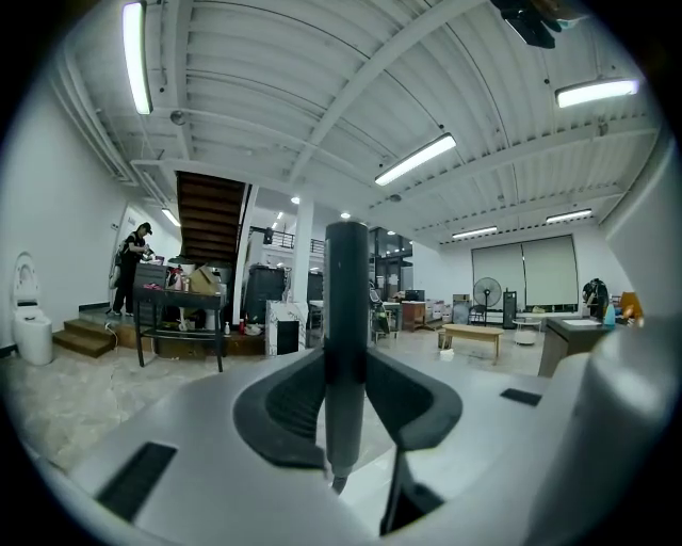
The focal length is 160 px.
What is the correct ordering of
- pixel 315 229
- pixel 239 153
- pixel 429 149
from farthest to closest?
pixel 315 229 → pixel 239 153 → pixel 429 149

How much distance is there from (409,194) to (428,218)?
4.386 feet

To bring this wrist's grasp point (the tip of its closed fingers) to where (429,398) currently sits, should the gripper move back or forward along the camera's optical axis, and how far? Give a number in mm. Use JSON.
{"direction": "back", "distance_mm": 60}

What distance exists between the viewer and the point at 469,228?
3486 millimetres

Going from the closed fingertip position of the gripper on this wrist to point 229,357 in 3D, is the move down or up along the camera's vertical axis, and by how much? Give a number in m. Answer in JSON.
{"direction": "down", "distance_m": 1.033}

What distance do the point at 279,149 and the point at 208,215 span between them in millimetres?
1937

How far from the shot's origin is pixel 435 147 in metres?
1.318

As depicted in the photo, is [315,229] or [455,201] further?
[315,229]

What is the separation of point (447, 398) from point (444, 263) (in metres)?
6.178

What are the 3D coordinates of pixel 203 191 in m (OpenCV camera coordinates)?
(-2.433, -1.434, 2.119)

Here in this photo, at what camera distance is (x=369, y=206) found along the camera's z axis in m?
3.317

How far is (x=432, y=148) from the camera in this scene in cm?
134.3

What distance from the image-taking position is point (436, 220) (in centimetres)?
359.5

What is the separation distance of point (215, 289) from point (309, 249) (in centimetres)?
147.6

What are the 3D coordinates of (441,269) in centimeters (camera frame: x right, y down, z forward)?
(354.7, -12.4, 513.7)

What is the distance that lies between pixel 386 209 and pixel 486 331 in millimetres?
2967

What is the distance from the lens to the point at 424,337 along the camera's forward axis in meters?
3.179

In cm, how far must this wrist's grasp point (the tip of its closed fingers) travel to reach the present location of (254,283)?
251.1

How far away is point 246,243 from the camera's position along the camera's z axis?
7.508 ft

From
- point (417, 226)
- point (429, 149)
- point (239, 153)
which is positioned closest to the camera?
point (429, 149)

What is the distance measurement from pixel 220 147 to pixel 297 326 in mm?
2716

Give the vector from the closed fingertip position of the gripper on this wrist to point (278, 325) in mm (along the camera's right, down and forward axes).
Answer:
(-733, 561, 1627)

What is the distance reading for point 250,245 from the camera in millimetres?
3164

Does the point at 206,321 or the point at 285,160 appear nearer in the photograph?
the point at 206,321

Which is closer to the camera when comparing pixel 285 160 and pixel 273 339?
pixel 273 339

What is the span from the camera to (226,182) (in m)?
2.173

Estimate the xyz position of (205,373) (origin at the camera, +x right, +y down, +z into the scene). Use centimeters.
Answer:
(-140.5, 104.4, 119.0)
